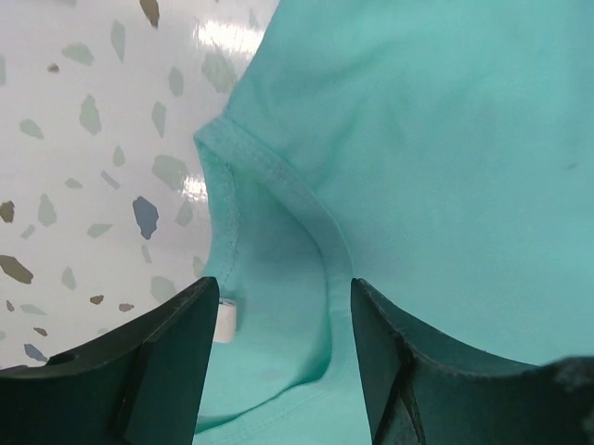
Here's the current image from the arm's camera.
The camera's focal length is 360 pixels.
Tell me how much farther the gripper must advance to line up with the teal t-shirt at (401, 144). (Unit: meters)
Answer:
0.051 meters
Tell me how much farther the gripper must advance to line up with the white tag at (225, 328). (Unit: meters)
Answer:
0.008 meters
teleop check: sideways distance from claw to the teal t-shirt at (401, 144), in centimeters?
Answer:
right by 5.2 centimeters
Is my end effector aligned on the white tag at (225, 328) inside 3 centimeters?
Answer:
nope
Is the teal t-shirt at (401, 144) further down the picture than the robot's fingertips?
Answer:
nope
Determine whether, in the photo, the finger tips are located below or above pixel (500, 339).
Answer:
above
